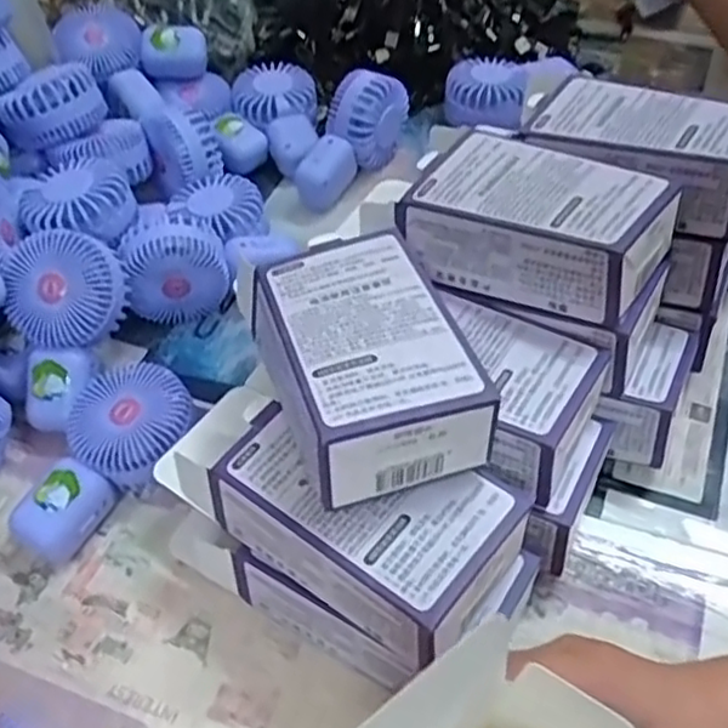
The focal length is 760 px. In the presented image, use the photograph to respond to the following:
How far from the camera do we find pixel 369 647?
36.2 cm

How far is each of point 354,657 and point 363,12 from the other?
22.47 inches

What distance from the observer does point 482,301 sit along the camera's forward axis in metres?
0.43

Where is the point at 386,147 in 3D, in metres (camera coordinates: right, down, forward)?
(0.019, -0.181, 0.638)

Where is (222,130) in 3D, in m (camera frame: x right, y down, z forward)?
(-0.120, -0.198, 0.647)

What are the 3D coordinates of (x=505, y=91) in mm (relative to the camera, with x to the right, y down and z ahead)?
(120, -232, 650)

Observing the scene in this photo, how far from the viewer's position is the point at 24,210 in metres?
0.52

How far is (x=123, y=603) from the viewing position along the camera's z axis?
42.2 cm

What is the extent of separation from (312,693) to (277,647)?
0.03 meters

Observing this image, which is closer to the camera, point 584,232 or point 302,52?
point 584,232

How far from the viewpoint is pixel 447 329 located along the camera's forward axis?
0.35 metres

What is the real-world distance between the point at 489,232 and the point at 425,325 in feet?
0.27

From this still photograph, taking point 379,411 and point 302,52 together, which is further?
point 302,52

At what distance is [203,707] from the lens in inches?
15.07

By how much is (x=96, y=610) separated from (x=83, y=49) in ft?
1.54

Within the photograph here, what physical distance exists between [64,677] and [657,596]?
314mm

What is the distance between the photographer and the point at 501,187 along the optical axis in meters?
0.42

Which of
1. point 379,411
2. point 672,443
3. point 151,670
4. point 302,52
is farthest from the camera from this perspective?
point 302,52

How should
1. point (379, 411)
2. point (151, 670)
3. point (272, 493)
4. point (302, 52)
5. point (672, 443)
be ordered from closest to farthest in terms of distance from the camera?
point (379, 411) < point (272, 493) < point (151, 670) < point (672, 443) < point (302, 52)

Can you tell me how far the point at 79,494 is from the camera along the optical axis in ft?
1.42

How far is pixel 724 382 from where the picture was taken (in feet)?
1.58

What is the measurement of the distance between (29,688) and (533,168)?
38.8cm

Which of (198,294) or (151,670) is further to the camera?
(198,294)
